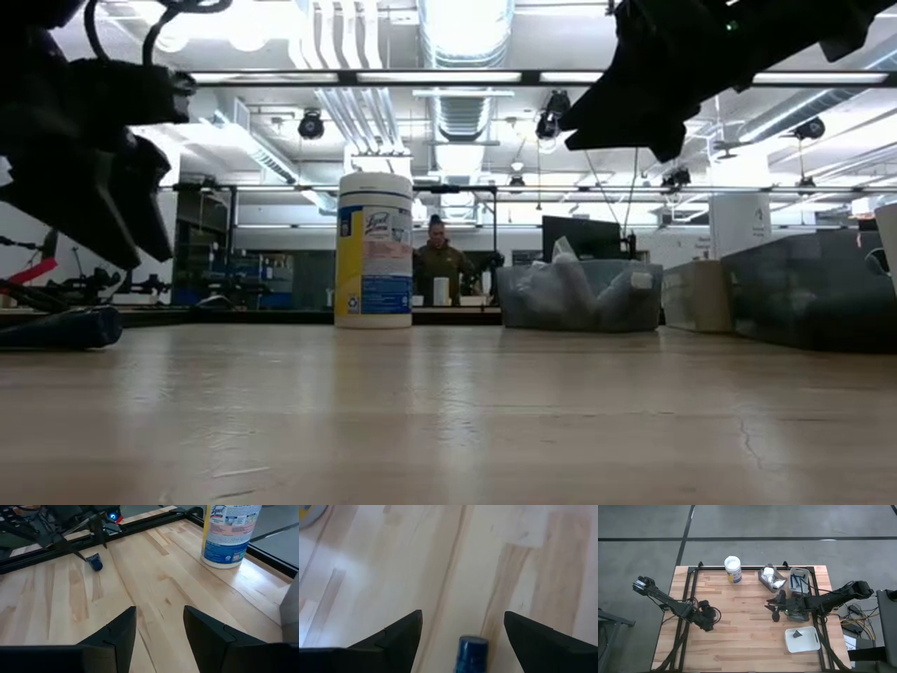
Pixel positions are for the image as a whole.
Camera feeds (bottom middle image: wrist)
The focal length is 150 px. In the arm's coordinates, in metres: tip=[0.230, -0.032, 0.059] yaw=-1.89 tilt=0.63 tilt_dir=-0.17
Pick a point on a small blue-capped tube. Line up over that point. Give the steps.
Small blue-capped tube: at (469, 654)
Where the gripper would land: (465, 621)
Gap right in the image ≈ 0.004 m
Gap up in the image ≈ -0.030 m
Image right, in the arm's axes = (cos(yaw), sin(yaw)) = (cos(-1.89), sin(-1.89)) = (-0.314, -0.949)
Image up, in the arm's axes = (-sin(yaw), cos(yaw)) = (0.949, -0.314)
Move = gap right × image right + gap up × image up = 0.004 × (-0.314, -0.949) + (-0.030) × (0.949, -0.314) = (-0.030, 0.006) m
Goal = tip + move = (0.230, -0.032) + (-0.030, 0.006) = (0.200, -0.026) m
Distance to move = √((-0.030)² + 0.006²) = 0.031 m
Already lined up (within 0.02 m)? 0.031 ≥ 0.02, so no
